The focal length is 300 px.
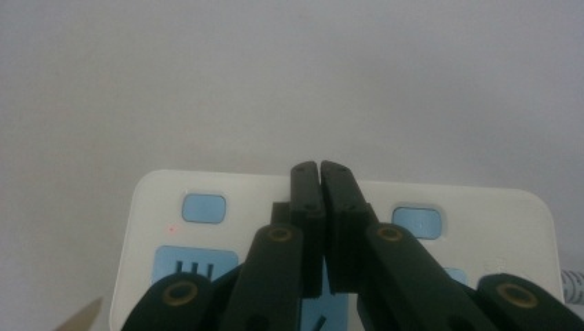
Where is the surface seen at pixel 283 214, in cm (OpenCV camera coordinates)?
(-0.2, 1.4, 8.5)

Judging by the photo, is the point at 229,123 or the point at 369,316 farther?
the point at 229,123

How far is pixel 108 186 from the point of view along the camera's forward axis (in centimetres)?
15.8

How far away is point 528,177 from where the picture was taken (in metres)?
0.145

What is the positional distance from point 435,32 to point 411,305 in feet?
0.541

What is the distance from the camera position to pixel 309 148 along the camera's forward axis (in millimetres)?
156

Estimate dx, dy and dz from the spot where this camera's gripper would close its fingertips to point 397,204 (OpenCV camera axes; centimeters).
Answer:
(3.2, 0.9, 0.4)

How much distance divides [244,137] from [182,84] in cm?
4.9

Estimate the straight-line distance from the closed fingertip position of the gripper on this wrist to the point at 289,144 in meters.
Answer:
0.049

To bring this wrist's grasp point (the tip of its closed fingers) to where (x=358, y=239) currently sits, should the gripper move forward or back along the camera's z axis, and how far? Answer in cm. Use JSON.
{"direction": "back", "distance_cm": 3.7}

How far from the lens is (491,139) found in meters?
0.151

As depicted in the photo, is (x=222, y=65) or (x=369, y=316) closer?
(x=369, y=316)

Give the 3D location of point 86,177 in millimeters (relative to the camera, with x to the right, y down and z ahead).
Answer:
(-111, 6, 161)

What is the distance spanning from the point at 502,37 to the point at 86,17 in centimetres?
24.7

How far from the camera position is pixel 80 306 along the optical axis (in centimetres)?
14.4

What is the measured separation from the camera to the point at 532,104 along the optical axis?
6.04 inches

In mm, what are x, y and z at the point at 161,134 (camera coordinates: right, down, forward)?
(-71, -17, 164)

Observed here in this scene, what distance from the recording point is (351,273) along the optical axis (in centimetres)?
7.8

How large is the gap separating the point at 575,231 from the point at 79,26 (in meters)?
0.292

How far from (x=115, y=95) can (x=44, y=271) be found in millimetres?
98

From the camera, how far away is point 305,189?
87 mm

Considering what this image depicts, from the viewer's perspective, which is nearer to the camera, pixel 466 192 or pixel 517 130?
pixel 466 192

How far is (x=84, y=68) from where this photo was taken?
178 millimetres

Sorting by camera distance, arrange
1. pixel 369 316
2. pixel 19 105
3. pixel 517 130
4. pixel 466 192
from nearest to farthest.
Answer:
pixel 369 316, pixel 466 192, pixel 517 130, pixel 19 105

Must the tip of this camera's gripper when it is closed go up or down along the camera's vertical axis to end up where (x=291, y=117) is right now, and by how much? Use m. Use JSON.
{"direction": "up", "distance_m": 0.032}

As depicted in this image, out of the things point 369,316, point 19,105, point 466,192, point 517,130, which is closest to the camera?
point 369,316

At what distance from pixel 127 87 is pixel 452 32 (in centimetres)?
18.7
